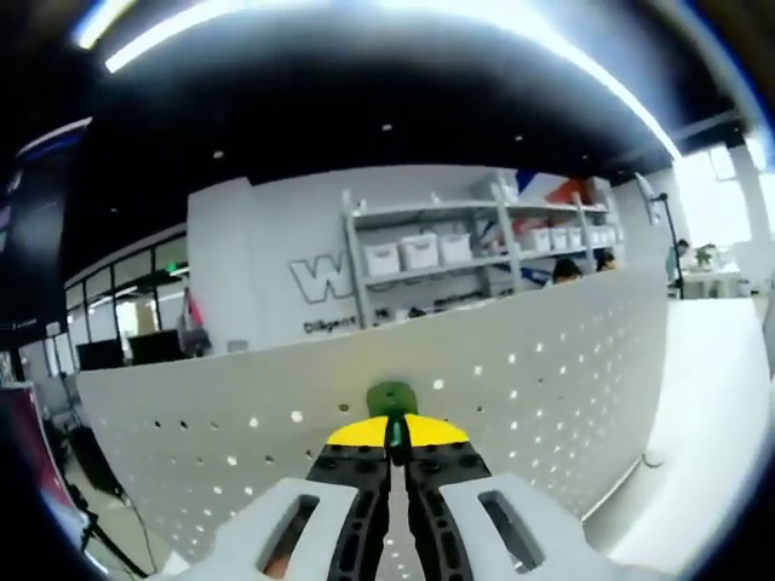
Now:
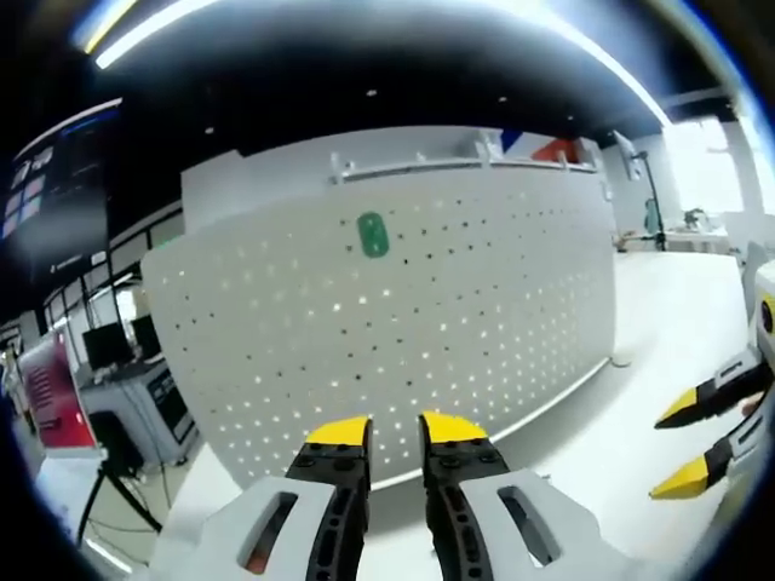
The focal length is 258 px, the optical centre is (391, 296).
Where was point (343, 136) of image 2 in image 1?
[355, 172]
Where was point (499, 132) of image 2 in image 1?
[514, 173]
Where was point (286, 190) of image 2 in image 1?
[294, 225]
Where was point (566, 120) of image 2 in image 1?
[580, 159]
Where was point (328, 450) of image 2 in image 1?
on the gripper
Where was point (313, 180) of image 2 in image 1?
[322, 217]
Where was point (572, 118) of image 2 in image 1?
[586, 156]
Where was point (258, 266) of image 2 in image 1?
[214, 450]
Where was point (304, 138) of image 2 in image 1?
[316, 172]
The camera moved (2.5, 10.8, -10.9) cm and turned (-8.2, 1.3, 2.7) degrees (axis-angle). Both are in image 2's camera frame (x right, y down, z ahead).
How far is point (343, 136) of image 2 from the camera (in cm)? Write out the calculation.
Same point in image 1: (355, 172)
Lens distortion: too large to triangulate
Depth by eye ≈ 252.0 cm
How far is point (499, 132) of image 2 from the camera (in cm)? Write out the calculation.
Same point in image 1: (514, 173)
Lens distortion: too large to triangulate
Depth by eye ≈ 300.9 cm
